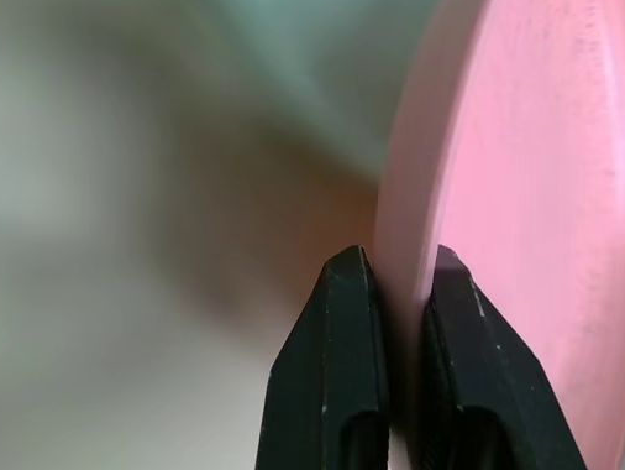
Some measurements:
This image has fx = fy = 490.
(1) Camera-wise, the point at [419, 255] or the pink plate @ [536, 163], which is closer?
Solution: That would be the point at [419, 255].
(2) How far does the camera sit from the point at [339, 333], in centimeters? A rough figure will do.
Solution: Somewhere near 7 centimeters.
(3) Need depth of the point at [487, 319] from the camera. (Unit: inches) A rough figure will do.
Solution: I'd estimate 3 inches.
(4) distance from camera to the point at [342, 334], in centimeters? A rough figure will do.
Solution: Its depth is about 7 centimeters.
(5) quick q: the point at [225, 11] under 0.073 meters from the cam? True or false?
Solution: False
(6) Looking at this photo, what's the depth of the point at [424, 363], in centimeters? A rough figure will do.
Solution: Roughly 7 centimeters from the viewpoint.
